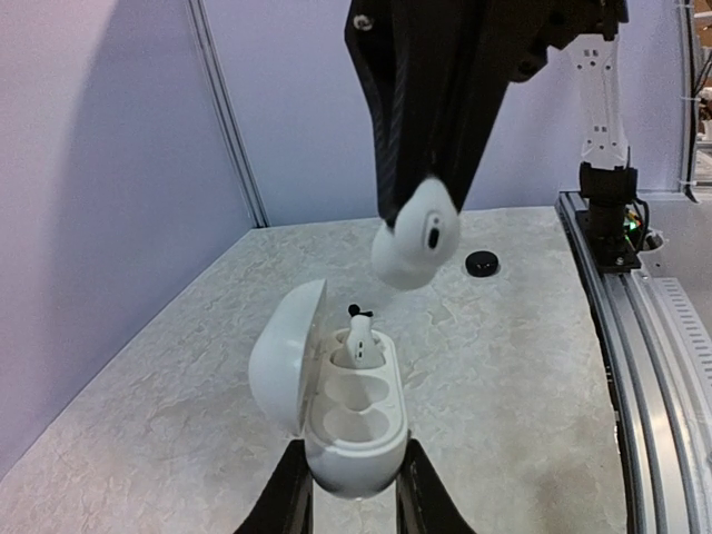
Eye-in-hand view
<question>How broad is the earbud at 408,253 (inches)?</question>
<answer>0.5 in</answer>
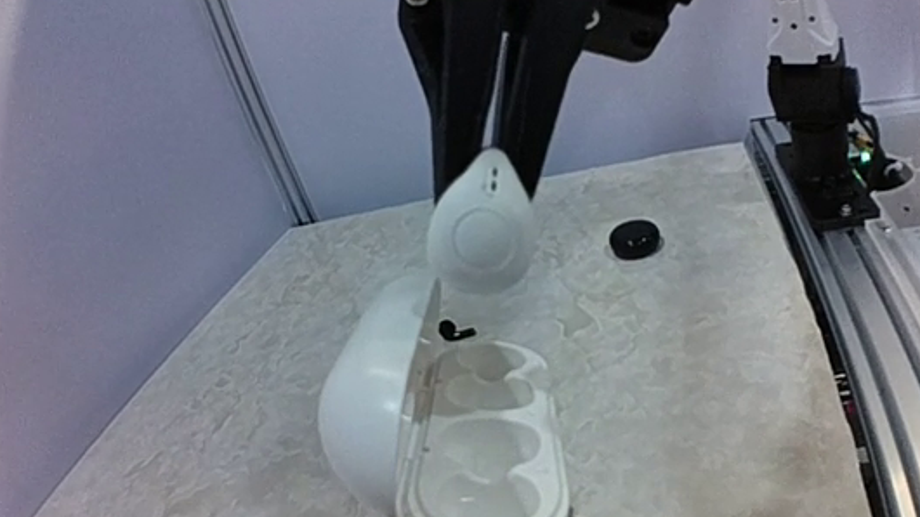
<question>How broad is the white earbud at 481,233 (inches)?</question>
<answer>0.6 in</answer>
